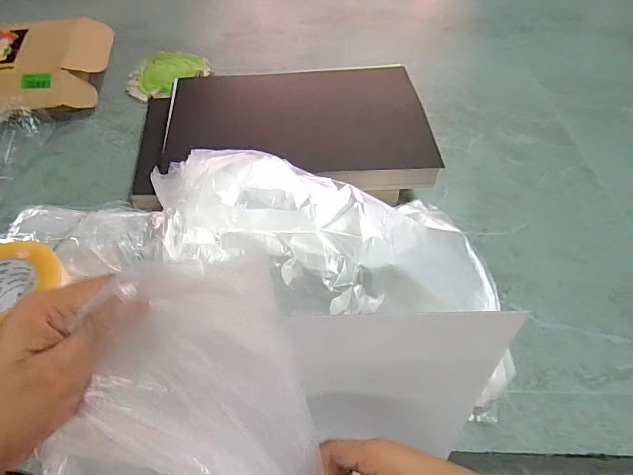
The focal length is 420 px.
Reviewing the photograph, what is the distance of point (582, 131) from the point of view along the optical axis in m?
0.788

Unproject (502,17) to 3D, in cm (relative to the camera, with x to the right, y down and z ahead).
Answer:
(41.7, -50.3, 110.9)

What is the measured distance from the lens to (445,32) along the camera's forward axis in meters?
1.026

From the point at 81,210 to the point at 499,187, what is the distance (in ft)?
2.018

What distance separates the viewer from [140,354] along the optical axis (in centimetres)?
19.6

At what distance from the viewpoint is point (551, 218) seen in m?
0.642

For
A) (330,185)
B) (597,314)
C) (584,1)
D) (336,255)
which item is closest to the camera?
(336,255)

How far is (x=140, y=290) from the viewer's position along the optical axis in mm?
192

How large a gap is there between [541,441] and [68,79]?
0.858 metres

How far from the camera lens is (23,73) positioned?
2.294 feet

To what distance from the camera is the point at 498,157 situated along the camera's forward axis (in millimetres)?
731

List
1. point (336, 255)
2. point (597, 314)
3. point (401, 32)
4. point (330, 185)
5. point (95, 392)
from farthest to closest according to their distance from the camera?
point (401, 32) > point (597, 314) > point (330, 185) > point (336, 255) > point (95, 392)

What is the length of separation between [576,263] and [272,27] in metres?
0.764

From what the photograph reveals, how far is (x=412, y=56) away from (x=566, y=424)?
72.9 cm

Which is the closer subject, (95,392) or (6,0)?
(95,392)

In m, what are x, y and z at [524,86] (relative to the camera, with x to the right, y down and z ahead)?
(0.373, -0.270, 0.873)

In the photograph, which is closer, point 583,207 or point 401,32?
point 583,207

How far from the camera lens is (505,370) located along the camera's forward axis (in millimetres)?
449

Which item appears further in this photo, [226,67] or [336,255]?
[226,67]

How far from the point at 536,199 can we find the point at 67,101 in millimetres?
764

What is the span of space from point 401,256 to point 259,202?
158 millimetres

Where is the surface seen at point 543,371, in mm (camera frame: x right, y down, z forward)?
(242, 150, 487)

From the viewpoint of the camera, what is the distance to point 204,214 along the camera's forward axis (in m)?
0.445
